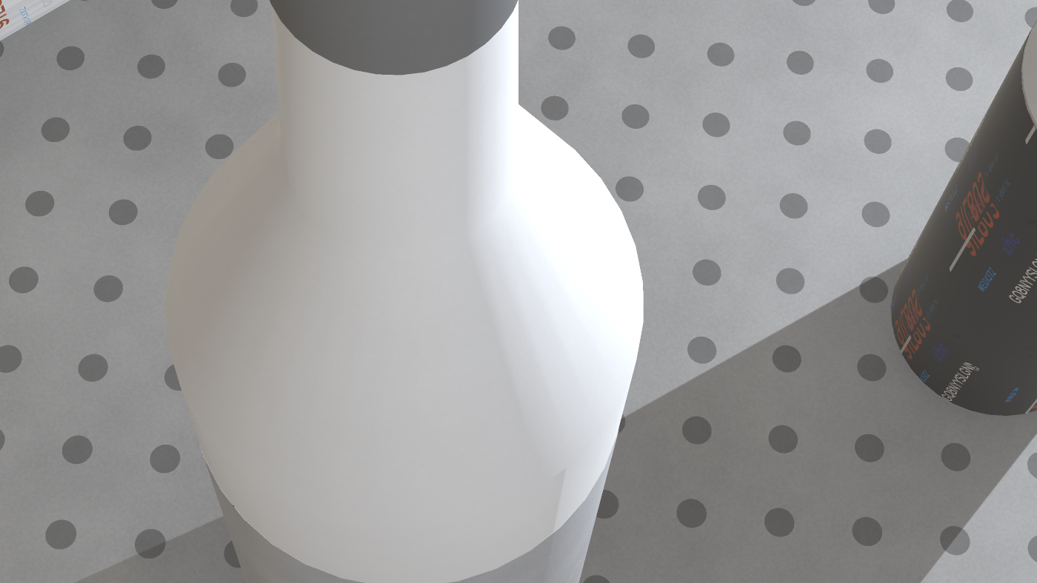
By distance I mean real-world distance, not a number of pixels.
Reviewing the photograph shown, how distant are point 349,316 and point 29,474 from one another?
247 mm

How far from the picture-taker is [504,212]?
268 millimetres

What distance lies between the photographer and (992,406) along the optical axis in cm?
50.0

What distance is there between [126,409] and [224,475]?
7.38 inches

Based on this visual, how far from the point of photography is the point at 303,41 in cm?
22.1

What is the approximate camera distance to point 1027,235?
0.423 meters

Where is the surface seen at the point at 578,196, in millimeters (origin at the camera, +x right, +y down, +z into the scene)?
(9, -14, 294)

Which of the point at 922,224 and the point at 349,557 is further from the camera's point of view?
the point at 922,224

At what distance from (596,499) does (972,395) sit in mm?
169

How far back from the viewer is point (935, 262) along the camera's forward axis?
18.57 inches

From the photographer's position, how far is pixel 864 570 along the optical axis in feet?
1.620

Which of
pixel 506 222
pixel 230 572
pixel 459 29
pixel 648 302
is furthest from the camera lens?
pixel 648 302

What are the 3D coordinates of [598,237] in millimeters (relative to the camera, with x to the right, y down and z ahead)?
(12, -8, 299)

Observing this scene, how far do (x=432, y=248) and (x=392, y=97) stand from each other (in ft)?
0.131

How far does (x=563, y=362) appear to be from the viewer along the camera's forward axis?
293 mm

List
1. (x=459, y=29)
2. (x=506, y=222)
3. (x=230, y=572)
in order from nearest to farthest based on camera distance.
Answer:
1. (x=459, y=29)
2. (x=506, y=222)
3. (x=230, y=572)

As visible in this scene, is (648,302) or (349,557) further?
(648,302)

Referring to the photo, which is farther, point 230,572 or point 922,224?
point 922,224

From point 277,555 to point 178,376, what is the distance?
0.155 feet

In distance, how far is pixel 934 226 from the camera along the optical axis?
0.472 metres

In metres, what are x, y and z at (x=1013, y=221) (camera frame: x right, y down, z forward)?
(0.105, -0.015, 0.424)

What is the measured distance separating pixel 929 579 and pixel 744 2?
17.0 cm

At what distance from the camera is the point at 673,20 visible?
554 mm
